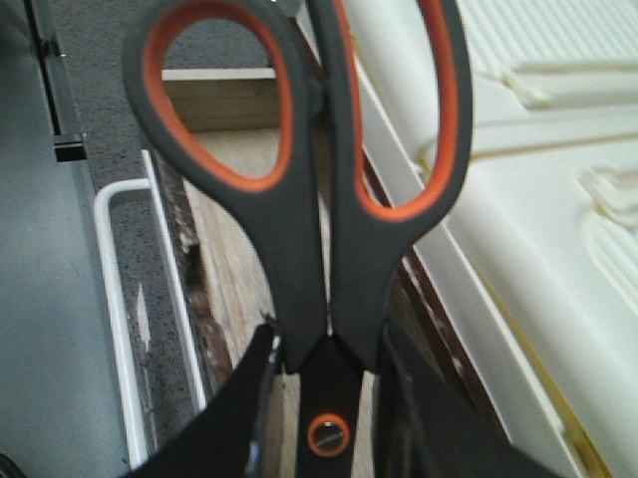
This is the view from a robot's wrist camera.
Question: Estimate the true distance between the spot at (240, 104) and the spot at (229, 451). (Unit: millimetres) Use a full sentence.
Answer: The direct distance between the spot at (240, 104) and the spot at (229, 451) works out to 287 mm.

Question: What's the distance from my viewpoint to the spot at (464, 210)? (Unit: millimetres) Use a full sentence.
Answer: The camera's distance to the spot at (464, 210) comes out to 200 mm.

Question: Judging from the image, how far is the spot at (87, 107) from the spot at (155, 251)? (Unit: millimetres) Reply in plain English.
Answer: Straight-line distance, the spot at (87, 107) to the spot at (155, 251): 176 mm.

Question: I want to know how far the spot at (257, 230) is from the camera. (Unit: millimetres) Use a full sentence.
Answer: The spot at (257, 230) is at a depth of 109 mm.

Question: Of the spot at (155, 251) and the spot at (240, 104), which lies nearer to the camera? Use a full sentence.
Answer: Comparing the spot at (155, 251) with the spot at (240, 104), the nearer to the camera is the spot at (240, 104).

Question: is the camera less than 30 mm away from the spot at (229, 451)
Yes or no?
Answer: No

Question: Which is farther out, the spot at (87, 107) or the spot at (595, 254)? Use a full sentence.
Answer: Checking the spot at (87, 107) against the spot at (595, 254), the farther from the camera turns out to be the spot at (87, 107).

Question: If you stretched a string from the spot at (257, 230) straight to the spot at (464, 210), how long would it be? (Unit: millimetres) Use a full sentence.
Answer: The real-world distance between the spot at (257, 230) and the spot at (464, 210) is approximately 116 mm.

